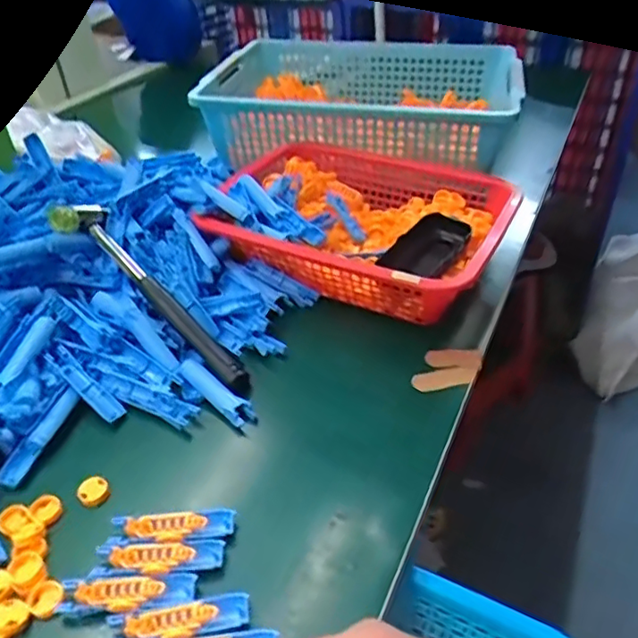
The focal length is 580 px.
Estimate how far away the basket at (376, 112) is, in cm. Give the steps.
Opposite edges: (186, 97), (525, 99)
Actual size parallel to the image plane ≈ 40.8 cm
Apparent size = sqrt((525 - 186)^2 + (99 - 97)^2) = 339 px
Distance = focal length * actual size / apparent size = 580 * 40.8 / 339 = 69.8 cm
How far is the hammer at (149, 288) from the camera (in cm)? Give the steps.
Opposite edges: (51, 206), (250, 387)
Actual size parallel to the image plane ≈ 22.9 cm
Apparent size = sqrt((250 - 51)^2 + (387 - 206)^2) = 269 px
Distance = focal length * actual size / apparent size = 580 * 22.9 / 269 = 49.4 cm
